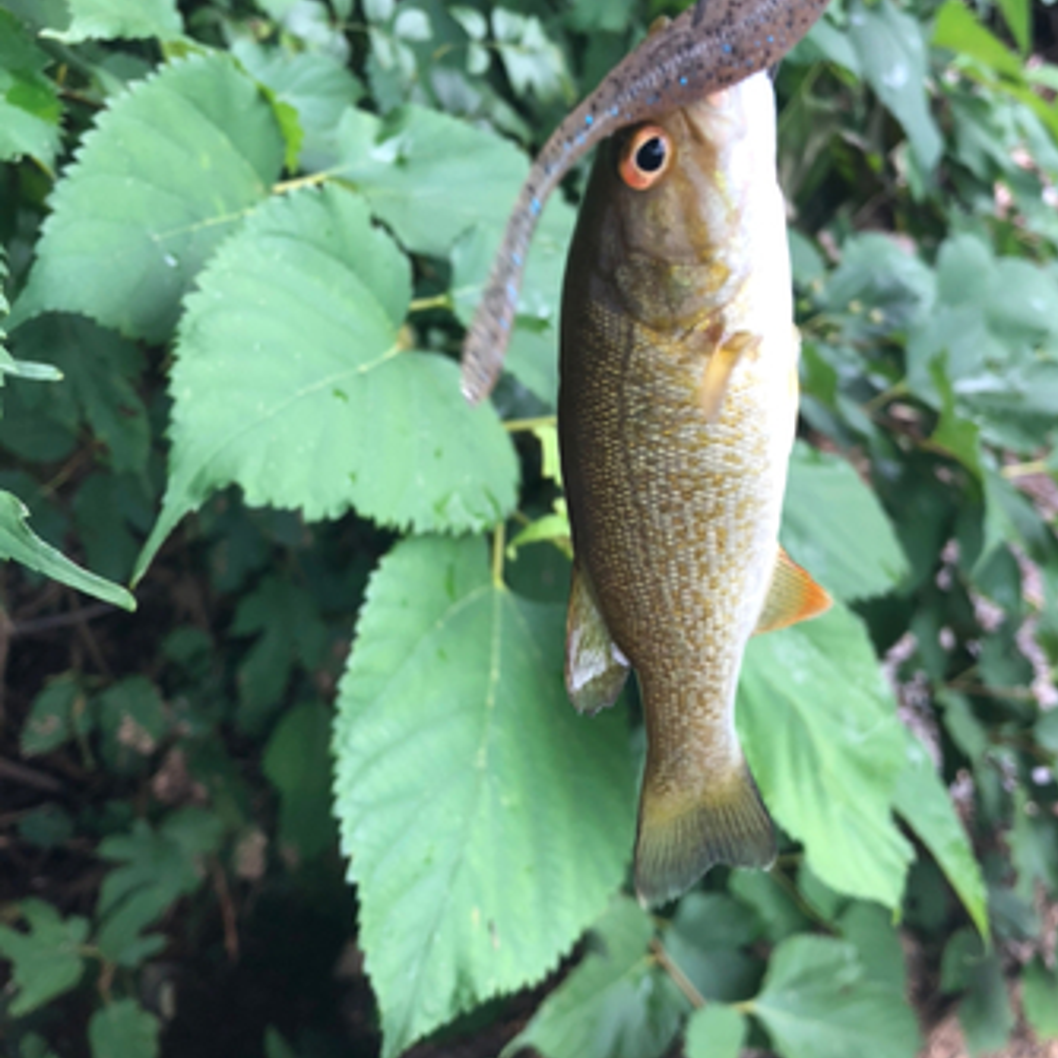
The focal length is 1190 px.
What's the distance to the brown lure located at (698, 45) from the camera position?
Options: 0.162 m | 0.262 m | 0.100 m | 0.062 m
Answer: 0.162 m
distance camera the green leaf located at (470, 787)
Options: 0.759 m | 0.352 m | 0.240 m | 0.517 m
Answer: 0.240 m
Which sits further from the lens, pixel (337, 397) or pixel (682, 619)?
Options: pixel (337, 397) | pixel (682, 619)
Answer: pixel (337, 397)
Relative to the camera, is pixel (422, 175) farther off than pixel (435, 875)?
Options: Yes | No
Answer: Yes
What's the distance between the green leaf located at (470, 787) and the brown lure located at (698, 45)?
Options: 0.325 m | 0.151 m
Answer: 0.151 m
